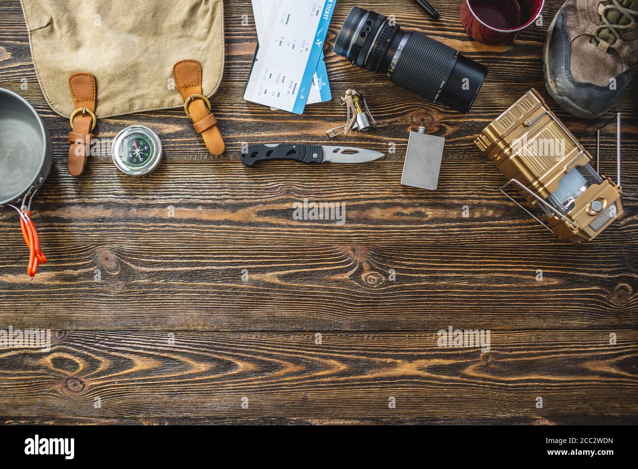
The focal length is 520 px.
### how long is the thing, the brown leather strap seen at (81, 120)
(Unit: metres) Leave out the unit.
0.134

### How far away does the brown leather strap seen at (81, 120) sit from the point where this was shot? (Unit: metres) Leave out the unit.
0.678

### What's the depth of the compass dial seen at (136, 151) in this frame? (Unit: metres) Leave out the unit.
0.678

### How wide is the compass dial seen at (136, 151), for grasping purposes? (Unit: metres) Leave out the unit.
0.065

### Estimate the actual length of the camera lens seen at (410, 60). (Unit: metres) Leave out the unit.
0.190

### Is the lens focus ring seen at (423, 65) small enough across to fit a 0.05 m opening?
No.

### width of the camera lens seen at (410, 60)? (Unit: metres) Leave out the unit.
0.071

